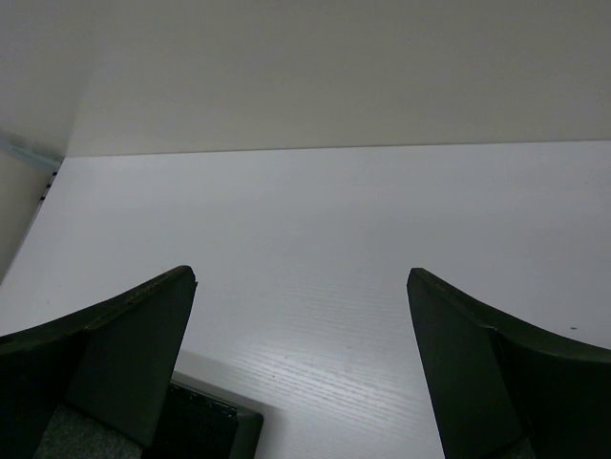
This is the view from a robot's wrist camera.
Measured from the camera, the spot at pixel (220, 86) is 415 mm away.
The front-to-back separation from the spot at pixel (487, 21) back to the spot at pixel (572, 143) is 102 mm.
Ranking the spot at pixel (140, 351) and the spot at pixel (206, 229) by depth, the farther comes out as the spot at pixel (206, 229).
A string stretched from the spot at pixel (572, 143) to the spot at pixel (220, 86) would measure 373 mm.
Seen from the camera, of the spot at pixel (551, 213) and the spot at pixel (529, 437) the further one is the spot at pixel (551, 213).
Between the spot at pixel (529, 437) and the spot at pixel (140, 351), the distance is 96 mm.
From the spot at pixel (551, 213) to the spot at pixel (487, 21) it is 190 mm.
